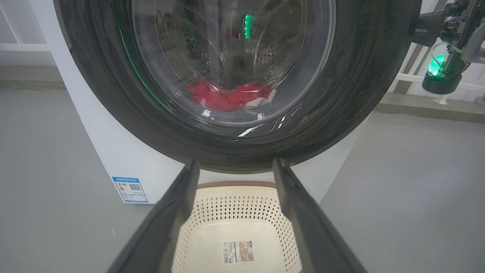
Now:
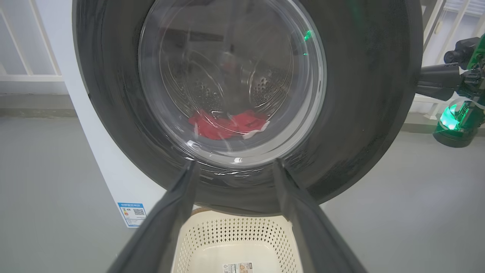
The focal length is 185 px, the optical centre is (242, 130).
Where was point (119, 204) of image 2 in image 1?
[113, 178]
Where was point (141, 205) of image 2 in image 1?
[137, 180]
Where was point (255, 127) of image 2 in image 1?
[262, 99]
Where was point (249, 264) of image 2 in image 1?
[249, 242]
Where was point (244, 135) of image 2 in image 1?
[248, 107]
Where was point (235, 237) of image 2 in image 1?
[235, 215]
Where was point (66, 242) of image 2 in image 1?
[61, 217]
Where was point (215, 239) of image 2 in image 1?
[215, 217]
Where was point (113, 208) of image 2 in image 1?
[109, 183]
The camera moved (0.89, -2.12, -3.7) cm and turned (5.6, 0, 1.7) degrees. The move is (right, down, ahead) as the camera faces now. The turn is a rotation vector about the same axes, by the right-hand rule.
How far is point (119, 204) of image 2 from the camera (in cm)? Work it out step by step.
Match in image 1: (113, 178)
Lens distortion: small
Corrected for the turn = (113, 178) rotated by (-5.6, 0, -1.7) degrees = (111, 202)
Parallax in x = 111 - 119 = -8 px, too small to triangulate
Depth ≈ 46.1 cm
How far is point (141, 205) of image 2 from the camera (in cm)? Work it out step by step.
Match in image 1: (137, 180)
Lens distortion: small
Corrected for the turn = (137, 180) rotated by (-5.6, 0, -1.7) degrees = (135, 203)
Parallax in x = 135 - 141 = -6 px, too small to triangulate
Depth ≈ 46.7 cm
